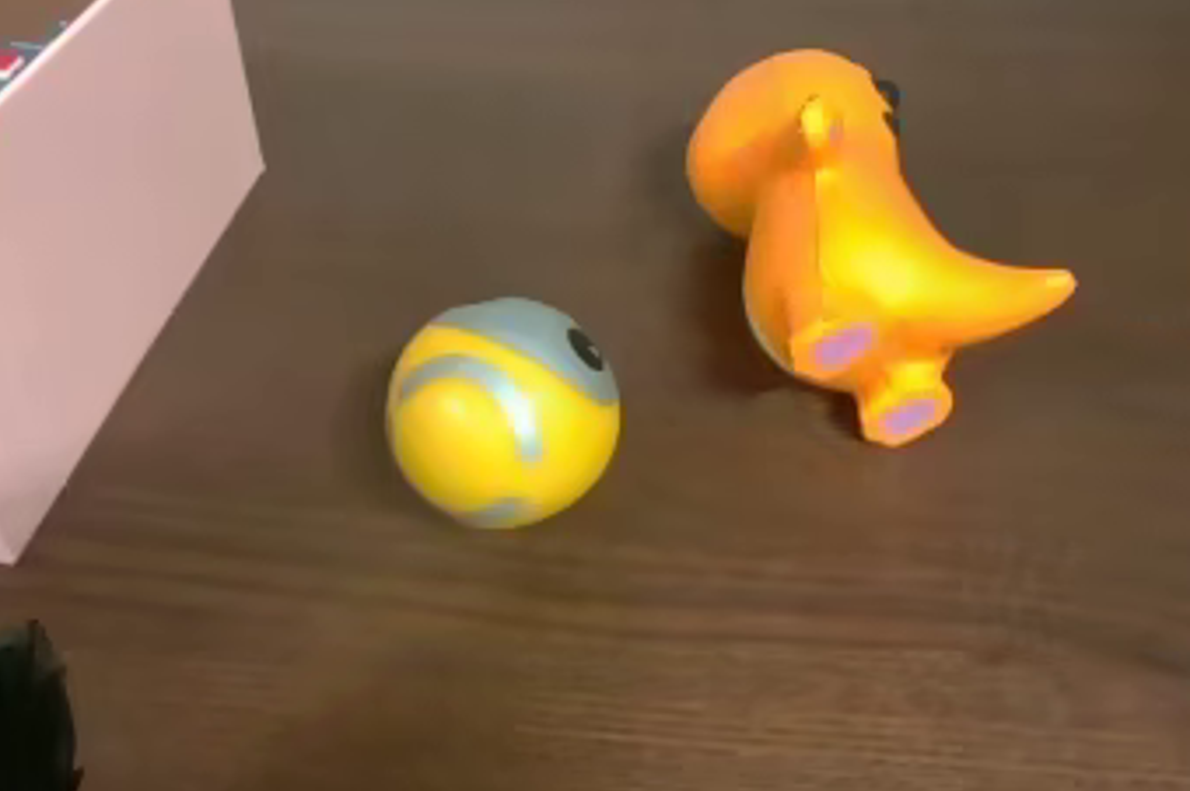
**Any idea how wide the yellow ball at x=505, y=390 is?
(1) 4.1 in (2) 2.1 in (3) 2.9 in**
2

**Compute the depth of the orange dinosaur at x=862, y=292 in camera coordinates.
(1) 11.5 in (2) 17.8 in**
1

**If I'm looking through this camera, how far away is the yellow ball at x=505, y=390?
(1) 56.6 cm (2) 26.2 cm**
2

